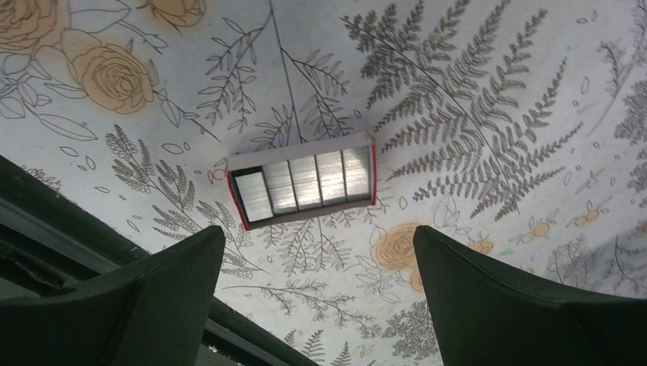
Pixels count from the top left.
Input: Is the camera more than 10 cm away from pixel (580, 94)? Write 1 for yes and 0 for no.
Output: 1
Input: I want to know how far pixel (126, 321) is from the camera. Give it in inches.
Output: 3 in
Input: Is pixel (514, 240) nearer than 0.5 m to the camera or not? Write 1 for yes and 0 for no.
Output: 1
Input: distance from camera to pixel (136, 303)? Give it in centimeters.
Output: 8 cm
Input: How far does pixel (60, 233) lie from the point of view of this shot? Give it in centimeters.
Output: 17 cm
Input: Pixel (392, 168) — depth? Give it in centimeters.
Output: 17 cm
